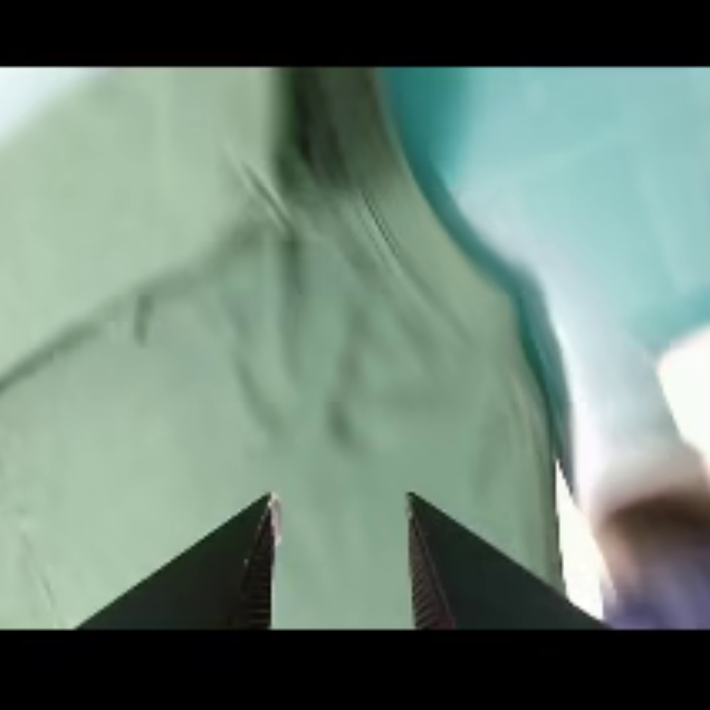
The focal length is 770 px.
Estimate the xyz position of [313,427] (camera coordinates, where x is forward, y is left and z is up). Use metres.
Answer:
(0.319, 0.017, -0.030)

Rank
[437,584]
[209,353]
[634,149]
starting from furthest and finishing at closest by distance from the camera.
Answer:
[209,353] → [634,149] → [437,584]

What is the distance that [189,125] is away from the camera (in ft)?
1.050

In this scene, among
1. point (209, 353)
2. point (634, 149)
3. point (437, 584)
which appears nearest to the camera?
point (437, 584)

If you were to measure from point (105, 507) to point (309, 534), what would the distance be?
0.449 ft

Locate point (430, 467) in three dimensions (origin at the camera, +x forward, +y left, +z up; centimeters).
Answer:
(29.3, -2.9, -4.3)

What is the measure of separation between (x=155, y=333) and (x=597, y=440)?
0.202 m

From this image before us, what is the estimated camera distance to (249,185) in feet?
1.016

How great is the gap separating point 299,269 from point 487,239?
7.8 centimetres

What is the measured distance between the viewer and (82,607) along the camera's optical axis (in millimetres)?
439

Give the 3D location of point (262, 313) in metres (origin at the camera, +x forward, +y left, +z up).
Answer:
(0.319, 0.038, 0.017)

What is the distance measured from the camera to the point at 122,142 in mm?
342

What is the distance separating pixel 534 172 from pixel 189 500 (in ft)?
0.731

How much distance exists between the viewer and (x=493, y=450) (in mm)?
278

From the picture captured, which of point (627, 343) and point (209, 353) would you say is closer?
point (627, 343)

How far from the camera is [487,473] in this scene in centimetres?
28.1

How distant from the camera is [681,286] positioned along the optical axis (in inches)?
9.31

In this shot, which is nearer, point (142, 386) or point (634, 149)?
point (634, 149)

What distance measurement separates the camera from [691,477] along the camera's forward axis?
0.246 meters

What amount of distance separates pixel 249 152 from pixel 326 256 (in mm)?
53

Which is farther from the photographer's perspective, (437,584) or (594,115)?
(594,115)

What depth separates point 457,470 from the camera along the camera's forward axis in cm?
28.8

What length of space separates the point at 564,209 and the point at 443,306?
0.171 ft
